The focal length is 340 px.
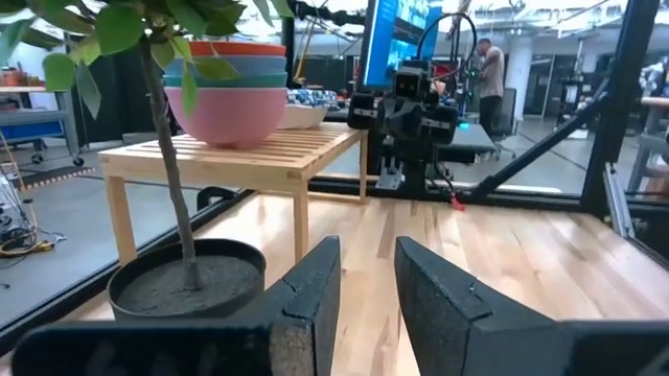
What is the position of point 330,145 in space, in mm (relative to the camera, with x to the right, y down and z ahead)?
(-9, -60, 448)

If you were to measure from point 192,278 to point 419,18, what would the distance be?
4.048ft

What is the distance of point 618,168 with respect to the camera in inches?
25.35

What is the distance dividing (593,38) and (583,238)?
15.968 feet

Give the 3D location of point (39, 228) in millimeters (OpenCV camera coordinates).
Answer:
(-2184, 270, 2453)

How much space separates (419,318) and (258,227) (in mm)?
540

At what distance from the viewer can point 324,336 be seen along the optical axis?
71 mm

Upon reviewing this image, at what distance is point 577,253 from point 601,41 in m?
4.965

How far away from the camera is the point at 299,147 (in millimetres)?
427

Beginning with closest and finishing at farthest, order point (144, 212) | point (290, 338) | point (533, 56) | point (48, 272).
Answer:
point (290, 338)
point (48, 272)
point (144, 212)
point (533, 56)

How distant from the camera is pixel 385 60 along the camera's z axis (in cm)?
106.5

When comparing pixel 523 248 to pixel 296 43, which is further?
pixel 296 43

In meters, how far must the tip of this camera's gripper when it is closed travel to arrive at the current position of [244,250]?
0.239

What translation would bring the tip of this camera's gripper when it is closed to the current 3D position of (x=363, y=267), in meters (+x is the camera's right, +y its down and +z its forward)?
(0.026, 0.088, 0.366)

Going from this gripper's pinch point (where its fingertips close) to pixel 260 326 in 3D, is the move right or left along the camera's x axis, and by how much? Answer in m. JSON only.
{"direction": "left", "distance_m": 0.018}

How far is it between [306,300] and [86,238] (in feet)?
9.401

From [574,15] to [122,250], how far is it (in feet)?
17.342

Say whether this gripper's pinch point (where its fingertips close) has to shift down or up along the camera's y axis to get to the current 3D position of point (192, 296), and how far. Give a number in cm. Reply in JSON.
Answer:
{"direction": "down", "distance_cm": 6.5}

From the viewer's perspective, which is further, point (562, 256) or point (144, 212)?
point (144, 212)

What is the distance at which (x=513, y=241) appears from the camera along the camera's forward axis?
560mm

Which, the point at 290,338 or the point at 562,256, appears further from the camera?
the point at 562,256

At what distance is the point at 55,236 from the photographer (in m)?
2.340

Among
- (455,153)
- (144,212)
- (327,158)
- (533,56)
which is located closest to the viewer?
(327,158)

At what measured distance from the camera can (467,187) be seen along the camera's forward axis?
0.767 metres

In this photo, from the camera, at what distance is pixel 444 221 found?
0.634 m

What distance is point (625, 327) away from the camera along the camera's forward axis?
1.38 inches

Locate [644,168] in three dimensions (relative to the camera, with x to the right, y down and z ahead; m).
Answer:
(2.654, -0.197, 2.897)
